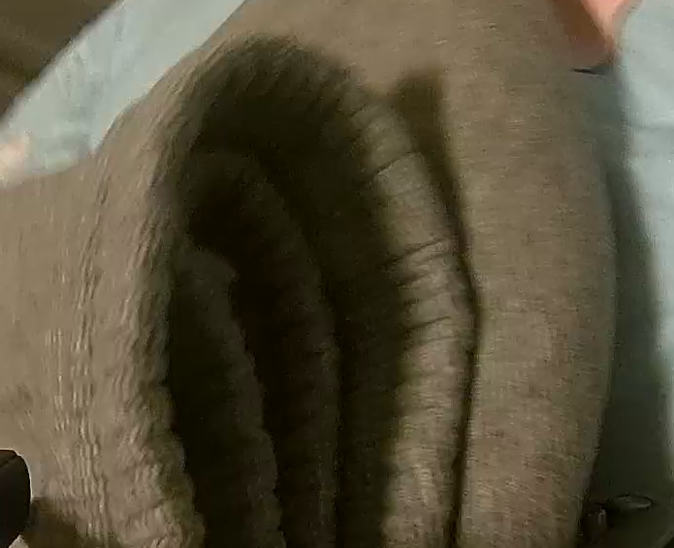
Given the point at column 617, row 198 and the bunched waistband @ column 339, row 311, return the one farther from the camera.

point at column 617, row 198

Given the point at column 534, row 471 and the point at column 659, row 113, return the one farther from the camera.

point at column 659, row 113

Could you estimate how far the point at column 537, row 337 is from the camera (cm)? Digits only.

10

Work out how far the point at column 442, row 330 is from the camera's viewpoint. Answer in cm. Digits only.

11

